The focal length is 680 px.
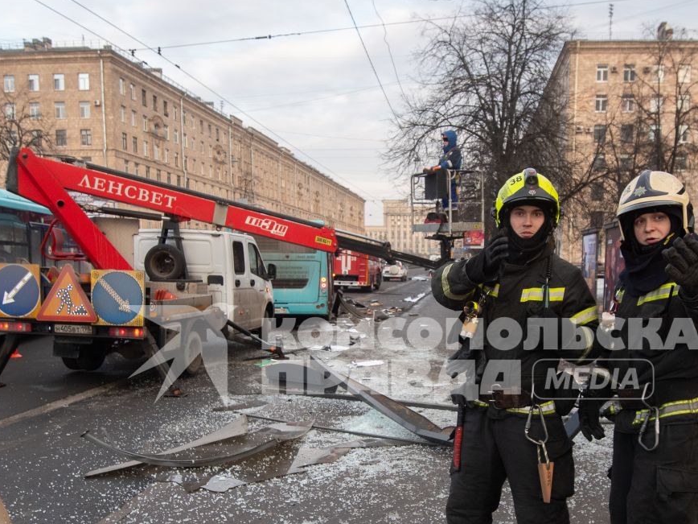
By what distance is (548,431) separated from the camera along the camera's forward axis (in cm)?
301

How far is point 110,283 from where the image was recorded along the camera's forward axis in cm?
935

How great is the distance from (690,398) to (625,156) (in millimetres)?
34552

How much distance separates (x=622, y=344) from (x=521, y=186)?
34.5 inches

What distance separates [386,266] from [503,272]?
49.1 metres

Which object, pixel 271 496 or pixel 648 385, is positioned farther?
pixel 271 496

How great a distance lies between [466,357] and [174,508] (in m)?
2.85

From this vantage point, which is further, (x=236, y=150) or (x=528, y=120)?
(x=236, y=150)

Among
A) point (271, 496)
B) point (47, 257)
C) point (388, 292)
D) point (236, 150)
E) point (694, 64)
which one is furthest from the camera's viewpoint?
point (236, 150)

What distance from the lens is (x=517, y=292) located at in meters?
3.20

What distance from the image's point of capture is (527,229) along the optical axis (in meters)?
3.16

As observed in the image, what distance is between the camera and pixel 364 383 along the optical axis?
980 centimetres

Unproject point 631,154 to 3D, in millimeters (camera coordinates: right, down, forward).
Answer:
(14036, -5196, 33077)

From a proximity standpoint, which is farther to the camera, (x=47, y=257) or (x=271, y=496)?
(x=47, y=257)

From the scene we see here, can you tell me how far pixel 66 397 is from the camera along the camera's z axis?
362 inches

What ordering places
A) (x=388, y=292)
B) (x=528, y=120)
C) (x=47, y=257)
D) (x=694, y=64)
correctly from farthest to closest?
(x=694, y=64) > (x=388, y=292) > (x=528, y=120) > (x=47, y=257)

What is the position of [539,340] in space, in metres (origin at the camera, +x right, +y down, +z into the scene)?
(0.90, 0.37, 3.08)

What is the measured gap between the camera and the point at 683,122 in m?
35.6

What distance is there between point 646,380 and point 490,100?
25.7m

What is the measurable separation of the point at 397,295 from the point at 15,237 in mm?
22655

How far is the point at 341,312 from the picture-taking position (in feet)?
73.8

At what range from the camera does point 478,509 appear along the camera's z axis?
3142 mm

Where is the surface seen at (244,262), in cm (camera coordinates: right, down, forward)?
(-199, 7, 1402)
